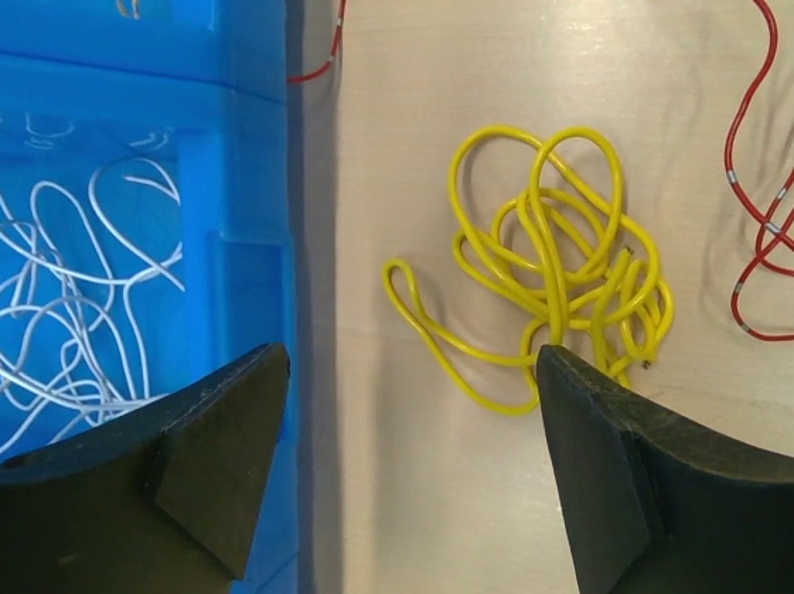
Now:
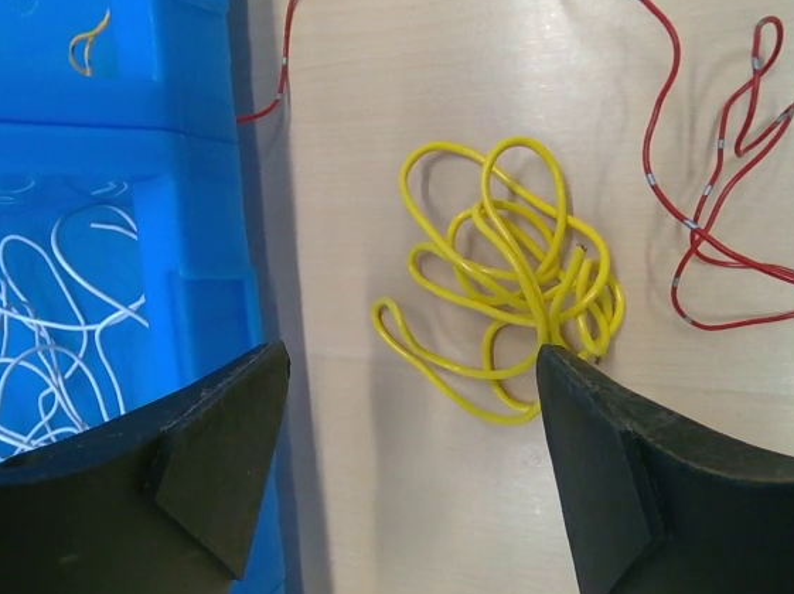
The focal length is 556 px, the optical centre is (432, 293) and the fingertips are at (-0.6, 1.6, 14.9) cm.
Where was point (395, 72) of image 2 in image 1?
[454, 43]
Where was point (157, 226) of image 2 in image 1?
[200, 184]
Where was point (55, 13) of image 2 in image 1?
out of view
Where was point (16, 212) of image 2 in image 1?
[51, 158]
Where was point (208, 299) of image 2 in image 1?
[245, 263]
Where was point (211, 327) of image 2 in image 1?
[246, 292]
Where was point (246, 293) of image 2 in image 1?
[283, 260]
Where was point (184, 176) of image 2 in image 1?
[231, 133]
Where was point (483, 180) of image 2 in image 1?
[534, 170]
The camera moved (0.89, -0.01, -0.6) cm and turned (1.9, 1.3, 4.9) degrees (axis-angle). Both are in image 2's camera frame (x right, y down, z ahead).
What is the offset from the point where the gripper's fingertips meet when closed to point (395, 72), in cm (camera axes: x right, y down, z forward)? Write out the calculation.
Match in image 1: (454, 43)
Lens distortion: small
Without the rotation = (454, 43) rotated by (-1.9, -1.3, -4.9) degrees = (421, 64)
Parallax in x = 421 - 395 = 26 px
Pixels from centre = 421 - 432 = -11 px
Depth = (focal length · move right - pixels from centre · move ahead) / parallax = (556 · 0.89 - (-11) · (-0.6)) / 26 = (494.84 - 6.6) / 26 = 488.24 / 26 = 18.8 cm
Right of the camera = (x - centre x) · depth / focal length = (395 - 432) · 18.8 / 556 = -1.3 cm
Down from the camera = (y - centre y) · depth / focal length = (72 - 293) · 18.8 / 556 = -7.5 cm
Offset = (right, down, depth) - fingertips = (-1.3, -7.5, 18.8) - (-0.6, 1.6, 14.9) = (-0.7, -9.1, 3.9) cm
If I closed now, would that point be between the fingertips? no
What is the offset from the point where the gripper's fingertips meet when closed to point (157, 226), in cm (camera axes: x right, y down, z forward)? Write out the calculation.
Match in image 1: (200, 184)
Lens distortion: small
Without the rotation = (200, 184) rotated by (-1.9, -1.3, -4.9) degrees = (179, 223)
Parallax in x = 179 - 157 = 22 px
Pixels from centre = 179 - 432 = -253 px
Depth = (focal length · move right - pixels from centre · move ahead) / parallax = (556 · 0.89 - (-253) · (-0.6)) / 22 = (494.84 - 151.8) / 22 = 343.04 / 22 = 15.6 cm
Right of the camera = (x - centre x) · depth / focal length = (157 - 432) · 15.6 / 556 = -7.7 cm
Down from the camera = (y - centre y) · depth / focal length = (226 - 293) · 15.6 / 556 = -1.9 cm
Offset = (right, down, depth) - fingertips = (-7.7, -1.9, 15.6) - (-0.6, 1.6, 14.9) = (-7.1, -3.5, 0.7) cm
If I closed now, would that point be between the fingertips? no
